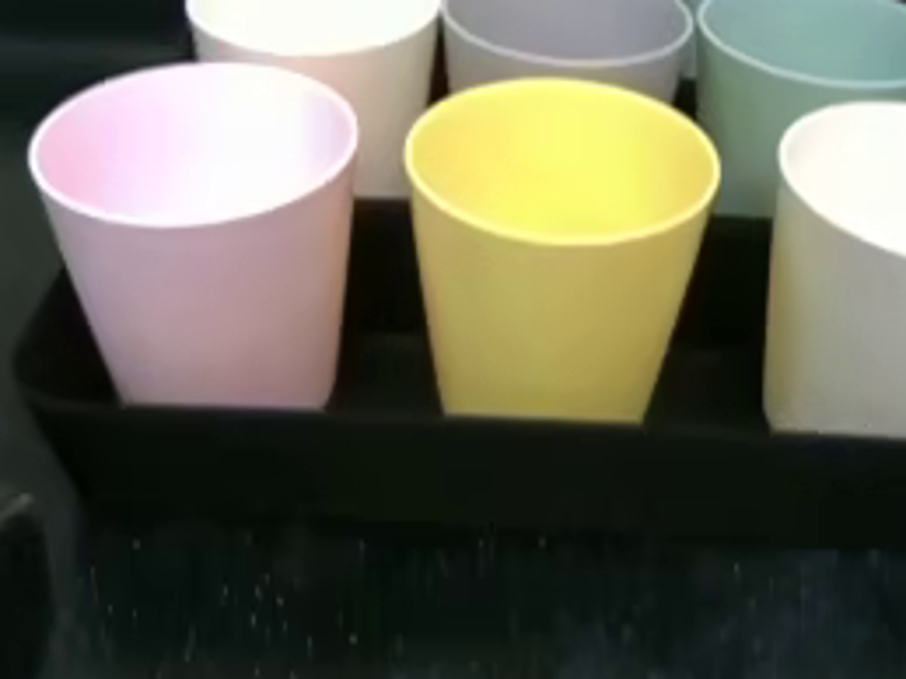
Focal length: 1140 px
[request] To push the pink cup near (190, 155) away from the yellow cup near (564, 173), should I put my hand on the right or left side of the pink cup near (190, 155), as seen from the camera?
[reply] right
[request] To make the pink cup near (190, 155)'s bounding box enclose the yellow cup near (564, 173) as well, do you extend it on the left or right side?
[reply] right
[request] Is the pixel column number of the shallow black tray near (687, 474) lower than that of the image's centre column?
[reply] no
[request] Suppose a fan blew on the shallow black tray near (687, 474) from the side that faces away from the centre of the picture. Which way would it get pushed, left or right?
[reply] left
